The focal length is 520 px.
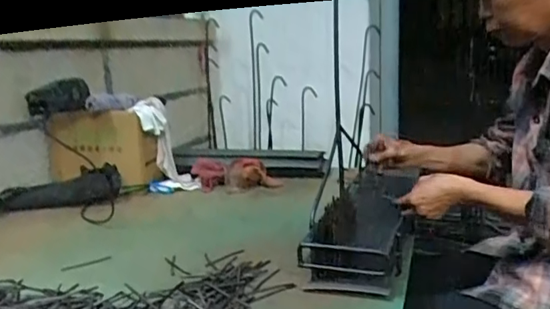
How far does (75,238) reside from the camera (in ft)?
3.958

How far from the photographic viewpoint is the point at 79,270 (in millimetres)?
1006

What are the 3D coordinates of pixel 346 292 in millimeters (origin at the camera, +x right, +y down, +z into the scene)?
(117, 226, 856)

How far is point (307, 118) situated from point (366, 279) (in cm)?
149.2

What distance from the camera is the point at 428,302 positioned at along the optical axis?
936 millimetres

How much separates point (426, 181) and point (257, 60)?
1.435 meters

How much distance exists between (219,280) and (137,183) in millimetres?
777

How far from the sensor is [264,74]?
7.442 feet

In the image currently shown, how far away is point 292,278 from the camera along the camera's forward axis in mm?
914

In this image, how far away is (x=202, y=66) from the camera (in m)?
2.420

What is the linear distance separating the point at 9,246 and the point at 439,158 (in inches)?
39.70

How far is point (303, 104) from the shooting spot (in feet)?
7.501

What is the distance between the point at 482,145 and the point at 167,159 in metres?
0.919

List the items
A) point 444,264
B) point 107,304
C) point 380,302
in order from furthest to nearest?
point 444,264, point 380,302, point 107,304

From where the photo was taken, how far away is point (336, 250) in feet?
2.832

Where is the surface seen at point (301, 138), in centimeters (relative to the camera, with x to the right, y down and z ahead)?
(12.2, -7.6, 242.3)

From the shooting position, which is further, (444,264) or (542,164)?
(444,264)

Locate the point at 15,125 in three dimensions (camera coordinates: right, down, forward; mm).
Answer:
(-732, -82, 1479)

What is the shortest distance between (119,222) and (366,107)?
3.941 feet

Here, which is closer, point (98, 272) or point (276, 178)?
point (98, 272)

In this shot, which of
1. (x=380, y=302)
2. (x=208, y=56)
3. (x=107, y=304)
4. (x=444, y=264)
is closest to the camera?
(x=107, y=304)

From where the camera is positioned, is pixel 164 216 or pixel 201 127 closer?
pixel 164 216

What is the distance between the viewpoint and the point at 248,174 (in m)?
1.598
